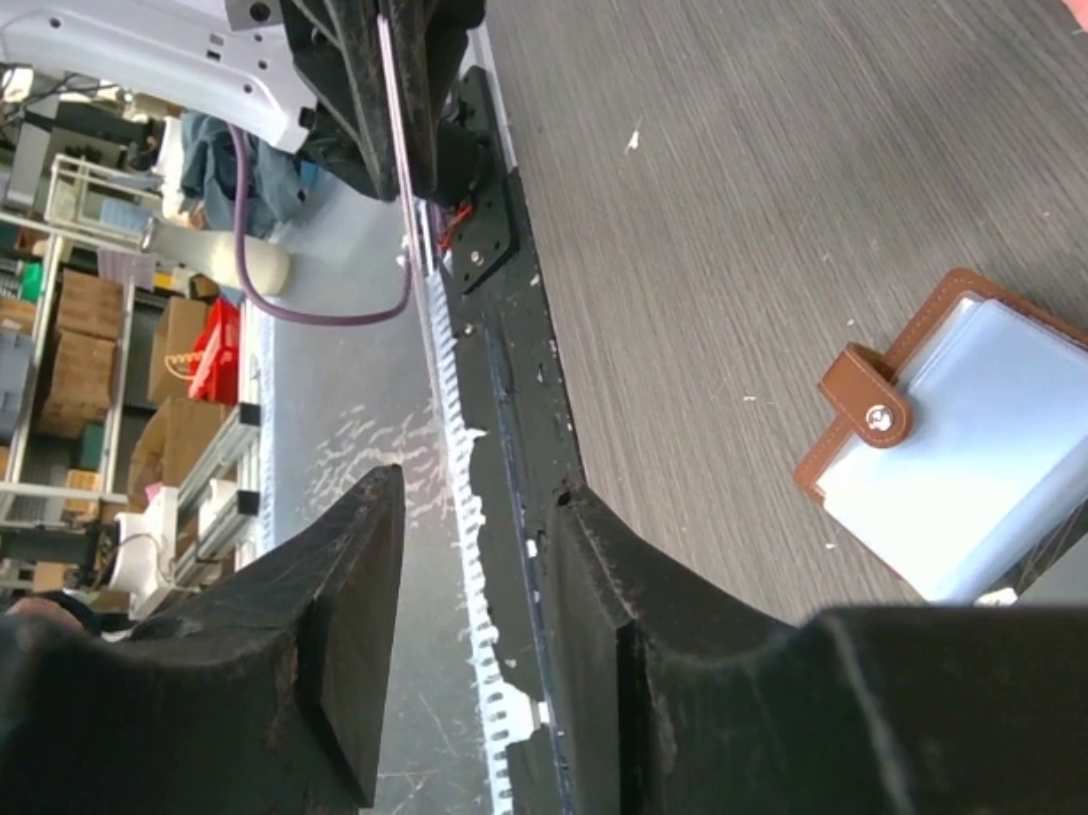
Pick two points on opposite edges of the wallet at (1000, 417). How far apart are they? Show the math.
True size ≈ 8.7 cm
Opposite edges: (930, 296), (1061, 522)
Apparent size = sqrt((1061 - 930)^2 + (522 - 296)^2) = 261 px
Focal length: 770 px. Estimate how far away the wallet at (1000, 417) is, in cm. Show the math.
Depth = focal length * true size / apparent size = 770 * 8.7 / 261 = 25.7 cm
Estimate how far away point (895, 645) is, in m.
0.034
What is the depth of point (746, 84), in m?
0.399
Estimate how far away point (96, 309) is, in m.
4.066
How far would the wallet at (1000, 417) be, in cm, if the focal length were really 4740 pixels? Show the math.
Depth = focal length * true size / apparent size = 4740 * 8.7 / 261 = 158.0 cm
